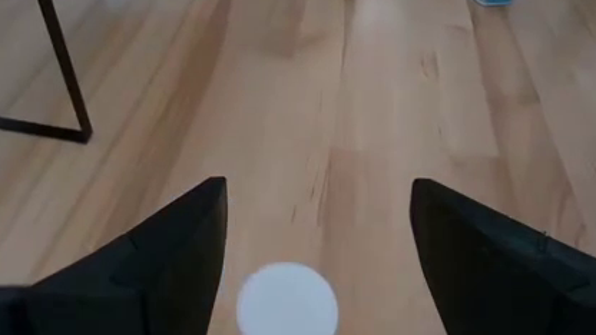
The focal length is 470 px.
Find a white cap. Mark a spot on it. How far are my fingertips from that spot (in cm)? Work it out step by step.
Where the fingertips would meet: pixel (328, 203), depth ≈ 11.0 cm
White cap: pixel (287, 298), depth ≈ 20.5 cm
Forward = object depth − fingertip depth = 20.5 − 11.0 = 9.5 cm
Right of the fingertips ≈ -0.9 cm
Down from the fingertips ≈ 5.9 cm
Straight-line distance = √(forward² + right² + down²) = √(9.5² + (-0.9)² + 5.9²) = 11.2 cm
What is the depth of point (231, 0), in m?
0.505
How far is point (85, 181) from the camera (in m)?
0.320
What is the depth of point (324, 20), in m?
0.492
